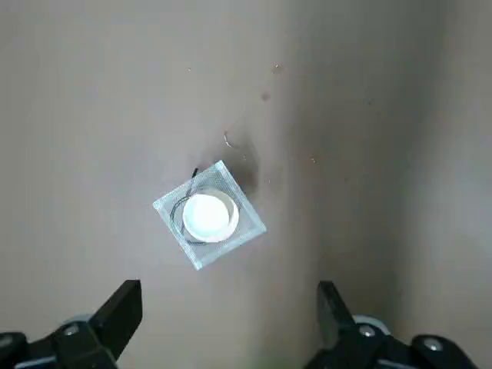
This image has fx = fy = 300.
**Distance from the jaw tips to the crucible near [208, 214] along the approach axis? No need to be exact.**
27 cm

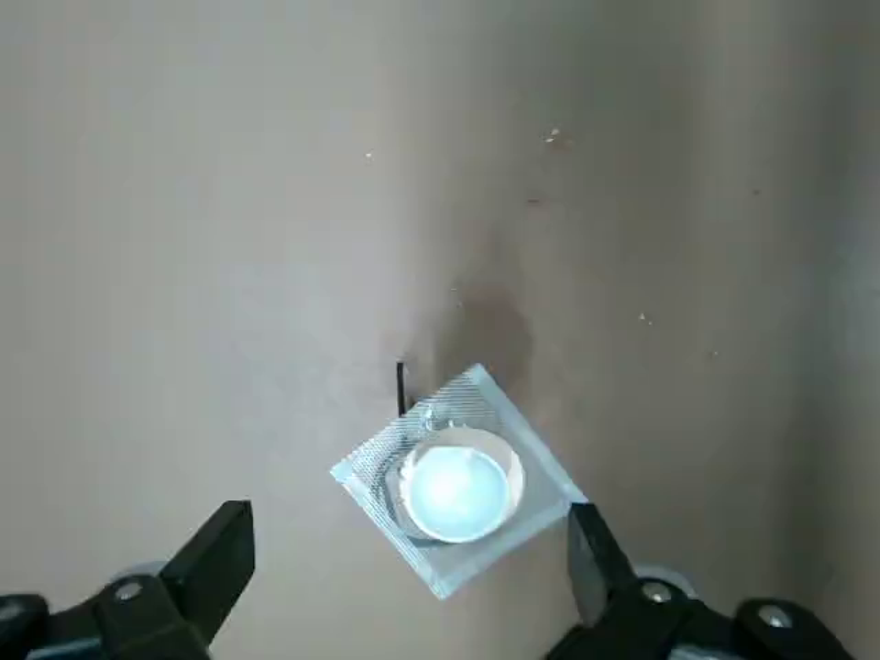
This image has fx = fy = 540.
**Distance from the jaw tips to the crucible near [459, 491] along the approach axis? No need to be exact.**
18 cm

